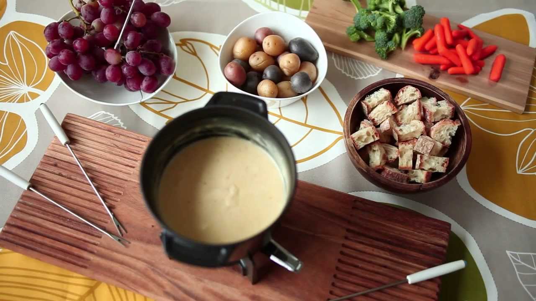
Kindly provide the distance between the baby carrot seen at (430, 59) and the fondue fork seen at (415, 277). In centimetres, please. Round it. Leave out the unit. 36
Checking: how far is the surface at (317, 134) from my camera right now in centimetres? Round it. Leave out the unit. 84
how far away is the white ceramic bowl seen at (110, 88) from the camera in this shot
In centimetres, please. Round it. Leave out the unit. 85
